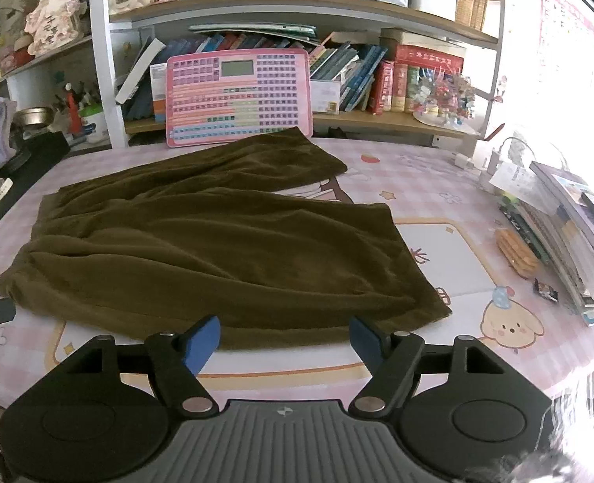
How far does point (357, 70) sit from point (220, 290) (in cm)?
61.2

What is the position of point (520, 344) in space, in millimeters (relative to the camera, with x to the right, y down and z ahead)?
(238, 105, 228)

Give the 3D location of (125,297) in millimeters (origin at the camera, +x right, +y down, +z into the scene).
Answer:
(-163, 52, 241)

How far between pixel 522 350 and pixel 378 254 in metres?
0.197

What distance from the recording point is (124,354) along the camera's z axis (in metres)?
0.076

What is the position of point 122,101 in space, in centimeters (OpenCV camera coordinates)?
(-37.2, -30.8, 49.8)

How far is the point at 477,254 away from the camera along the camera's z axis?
335 millimetres

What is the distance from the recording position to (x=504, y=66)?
483 mm

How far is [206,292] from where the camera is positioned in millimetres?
246

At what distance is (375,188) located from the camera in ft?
1.466

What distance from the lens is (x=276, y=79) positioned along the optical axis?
55.5cm

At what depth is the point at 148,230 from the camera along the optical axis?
32.2cm

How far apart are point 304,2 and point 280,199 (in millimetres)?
479

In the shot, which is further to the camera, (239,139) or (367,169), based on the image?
(239,139)

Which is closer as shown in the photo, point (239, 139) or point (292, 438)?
point (292, 438)

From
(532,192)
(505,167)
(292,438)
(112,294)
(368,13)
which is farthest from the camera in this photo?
(368,13)

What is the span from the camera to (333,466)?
0.039 m

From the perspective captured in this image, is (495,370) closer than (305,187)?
Yes

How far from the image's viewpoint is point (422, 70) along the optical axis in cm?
63.4

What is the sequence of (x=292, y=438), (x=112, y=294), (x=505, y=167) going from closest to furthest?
1. (x=292, y=438)
2. (x=112, y=294)
3. (x=505, y=167)

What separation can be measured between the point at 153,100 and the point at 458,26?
72.4cm

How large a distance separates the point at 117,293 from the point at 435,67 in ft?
2.661

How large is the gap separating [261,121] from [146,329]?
18.96 inches
